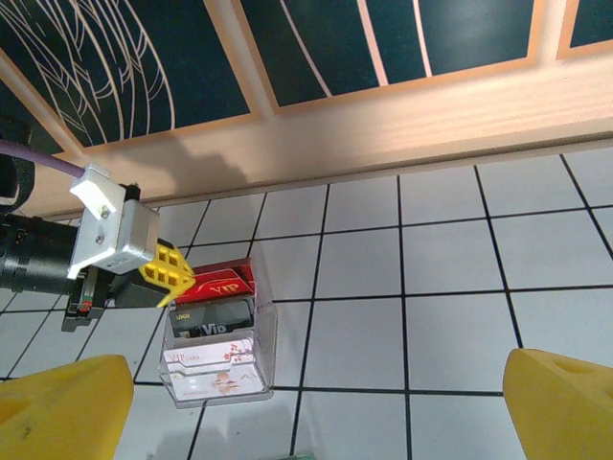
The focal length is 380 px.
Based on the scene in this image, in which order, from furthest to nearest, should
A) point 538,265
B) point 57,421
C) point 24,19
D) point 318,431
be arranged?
1. point 24,19
2. point 538,265
3. point 318,431
4. point 57,421

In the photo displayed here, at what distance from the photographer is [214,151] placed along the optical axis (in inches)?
23.36

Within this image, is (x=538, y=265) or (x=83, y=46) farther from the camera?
(x=83, y=46)

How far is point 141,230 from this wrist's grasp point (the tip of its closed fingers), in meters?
0.211

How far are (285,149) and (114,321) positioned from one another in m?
0.337

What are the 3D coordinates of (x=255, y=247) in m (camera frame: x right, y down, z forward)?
(-0.069, 0.019, 0.512)

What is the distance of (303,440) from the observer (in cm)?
33.1

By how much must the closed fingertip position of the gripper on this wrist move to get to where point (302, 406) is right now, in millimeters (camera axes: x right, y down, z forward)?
(-6, 127, 259)

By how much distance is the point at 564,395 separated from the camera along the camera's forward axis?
71 mm

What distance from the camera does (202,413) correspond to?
0.374m

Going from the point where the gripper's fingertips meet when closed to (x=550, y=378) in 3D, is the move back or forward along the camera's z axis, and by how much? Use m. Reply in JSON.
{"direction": "back", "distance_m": 0.018}

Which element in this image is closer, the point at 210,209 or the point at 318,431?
the point at 318,431

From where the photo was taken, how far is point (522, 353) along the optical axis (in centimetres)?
8.5

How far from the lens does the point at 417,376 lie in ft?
1.117

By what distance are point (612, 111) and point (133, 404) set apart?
659 millimetres

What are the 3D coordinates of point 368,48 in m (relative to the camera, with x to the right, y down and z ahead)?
(0.074, -0.222, 0.450)

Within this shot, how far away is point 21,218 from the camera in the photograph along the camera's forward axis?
11.40 inches

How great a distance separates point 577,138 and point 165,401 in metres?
0.587

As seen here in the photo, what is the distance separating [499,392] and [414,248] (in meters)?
0.173

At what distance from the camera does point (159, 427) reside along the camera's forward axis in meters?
0.377

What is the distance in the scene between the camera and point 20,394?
2.82 inches

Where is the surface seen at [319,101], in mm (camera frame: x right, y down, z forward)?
(18, -178, 508)

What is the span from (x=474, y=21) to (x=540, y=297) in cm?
30.3

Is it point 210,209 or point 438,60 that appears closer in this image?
point 438,60

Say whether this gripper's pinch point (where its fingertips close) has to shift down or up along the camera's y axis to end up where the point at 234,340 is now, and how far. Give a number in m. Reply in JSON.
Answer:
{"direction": "down", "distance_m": 0.067}

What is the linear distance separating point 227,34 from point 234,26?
1.4 centimetres

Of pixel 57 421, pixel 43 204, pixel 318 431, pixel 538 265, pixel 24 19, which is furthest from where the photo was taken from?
pixel 43 204
